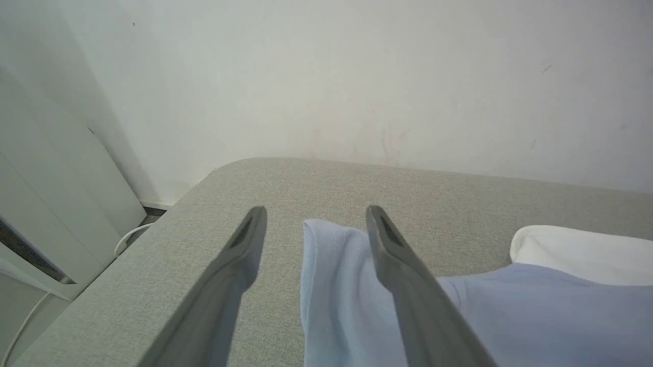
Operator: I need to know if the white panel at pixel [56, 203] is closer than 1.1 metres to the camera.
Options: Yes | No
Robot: Yes
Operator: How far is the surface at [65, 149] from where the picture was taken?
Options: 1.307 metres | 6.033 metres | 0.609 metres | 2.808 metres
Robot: 0.609 metres
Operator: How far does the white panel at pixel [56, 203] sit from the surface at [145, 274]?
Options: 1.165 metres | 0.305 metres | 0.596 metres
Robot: 0.596 metres
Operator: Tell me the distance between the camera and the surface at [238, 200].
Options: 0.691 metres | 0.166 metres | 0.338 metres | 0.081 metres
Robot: 0.338 metres
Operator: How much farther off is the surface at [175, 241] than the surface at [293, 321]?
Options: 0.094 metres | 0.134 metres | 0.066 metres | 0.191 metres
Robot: 0.094 metres
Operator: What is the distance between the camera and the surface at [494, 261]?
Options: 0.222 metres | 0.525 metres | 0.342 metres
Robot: 0.222 metres
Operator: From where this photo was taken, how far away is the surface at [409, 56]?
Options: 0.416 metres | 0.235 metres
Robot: 0.416 metres
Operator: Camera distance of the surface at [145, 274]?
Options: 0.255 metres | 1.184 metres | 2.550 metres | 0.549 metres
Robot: 0.255 metres
